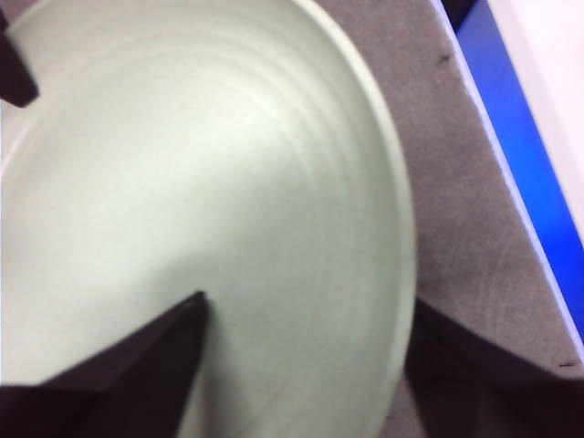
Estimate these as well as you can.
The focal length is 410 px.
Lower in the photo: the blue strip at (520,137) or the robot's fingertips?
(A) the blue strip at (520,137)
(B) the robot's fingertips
(B) the robot's fingertips
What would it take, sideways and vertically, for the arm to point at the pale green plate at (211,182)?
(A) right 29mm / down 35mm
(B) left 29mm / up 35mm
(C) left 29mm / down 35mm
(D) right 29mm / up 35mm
(B) left 29mm / up 35mm
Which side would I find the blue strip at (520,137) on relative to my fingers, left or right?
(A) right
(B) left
(A) right
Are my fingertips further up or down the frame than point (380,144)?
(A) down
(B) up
(A) down
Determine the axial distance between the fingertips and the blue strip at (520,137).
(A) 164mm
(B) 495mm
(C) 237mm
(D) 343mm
(A) 164mm
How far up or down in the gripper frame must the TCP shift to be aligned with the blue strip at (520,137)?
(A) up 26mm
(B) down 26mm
(A) up 26mm
